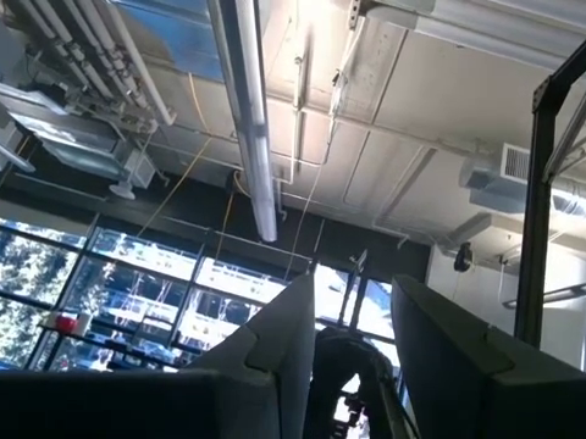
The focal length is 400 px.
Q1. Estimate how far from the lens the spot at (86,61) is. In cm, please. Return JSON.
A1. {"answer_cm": 259.7}

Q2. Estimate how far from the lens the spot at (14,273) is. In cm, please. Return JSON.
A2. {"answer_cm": 381.3}

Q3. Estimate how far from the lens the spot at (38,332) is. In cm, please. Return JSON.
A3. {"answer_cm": 363.5}

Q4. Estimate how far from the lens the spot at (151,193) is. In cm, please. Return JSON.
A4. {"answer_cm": 408.8}

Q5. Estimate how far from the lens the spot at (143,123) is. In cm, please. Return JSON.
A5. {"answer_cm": 312.3}

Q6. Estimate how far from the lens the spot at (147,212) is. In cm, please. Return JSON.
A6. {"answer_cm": 401.6}

